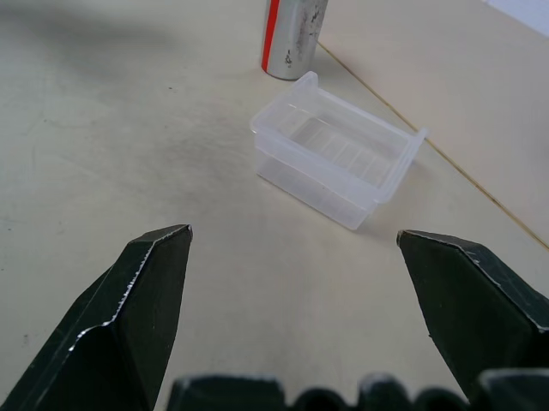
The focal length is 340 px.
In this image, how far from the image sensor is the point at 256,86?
32.9cm

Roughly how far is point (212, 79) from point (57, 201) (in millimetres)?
180

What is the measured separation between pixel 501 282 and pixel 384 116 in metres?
0.294

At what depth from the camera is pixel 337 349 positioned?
180 millimetres

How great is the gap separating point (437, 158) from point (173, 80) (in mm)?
251

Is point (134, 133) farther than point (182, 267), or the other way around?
point (134, 133)

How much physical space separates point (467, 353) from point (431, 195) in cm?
22.2

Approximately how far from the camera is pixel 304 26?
0.304m

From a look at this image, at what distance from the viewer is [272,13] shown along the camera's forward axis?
0.301 metres

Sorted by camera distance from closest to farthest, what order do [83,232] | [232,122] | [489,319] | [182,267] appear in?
[489,319] → [182,267] → [83,232] → [232,122]

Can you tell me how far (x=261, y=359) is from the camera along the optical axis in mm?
172

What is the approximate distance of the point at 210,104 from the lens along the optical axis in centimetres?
30.2

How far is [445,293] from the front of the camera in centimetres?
7.9

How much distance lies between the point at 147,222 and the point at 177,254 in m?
0.141

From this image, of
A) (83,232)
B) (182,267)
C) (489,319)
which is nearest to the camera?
(489,319)

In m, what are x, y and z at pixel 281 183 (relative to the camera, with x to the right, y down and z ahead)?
(0.008, -0.015, 0.252)

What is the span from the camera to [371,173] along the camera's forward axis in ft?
0.903

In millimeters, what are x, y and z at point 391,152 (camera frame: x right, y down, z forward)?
(105, -45, 294)

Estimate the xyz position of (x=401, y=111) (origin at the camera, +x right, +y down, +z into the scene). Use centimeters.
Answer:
(13.3, -9.4, 34.3)

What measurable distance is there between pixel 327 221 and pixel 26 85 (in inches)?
10.70

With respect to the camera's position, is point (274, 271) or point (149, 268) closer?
point (149, 268)

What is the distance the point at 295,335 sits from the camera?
0.183m

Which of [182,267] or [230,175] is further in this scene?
[230,175]
